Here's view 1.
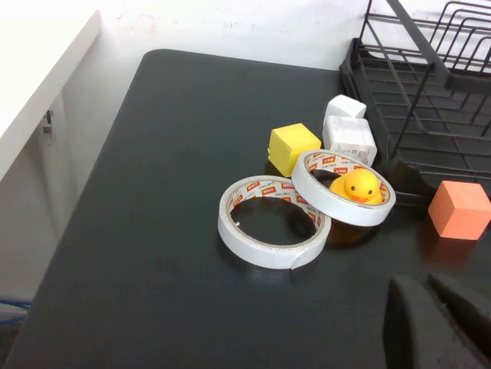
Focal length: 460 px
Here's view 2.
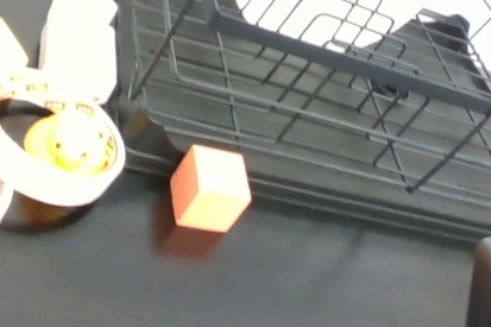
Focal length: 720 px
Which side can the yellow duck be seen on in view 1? Right
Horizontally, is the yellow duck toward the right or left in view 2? Left
